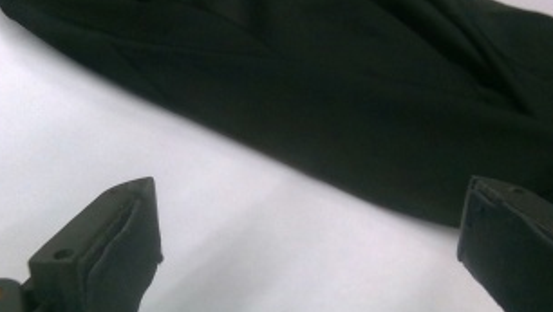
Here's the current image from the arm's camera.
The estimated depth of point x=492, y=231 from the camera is 7.9 cm.
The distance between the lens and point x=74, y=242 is 6.8 cm.
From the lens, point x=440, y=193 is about 17.7 cm away.
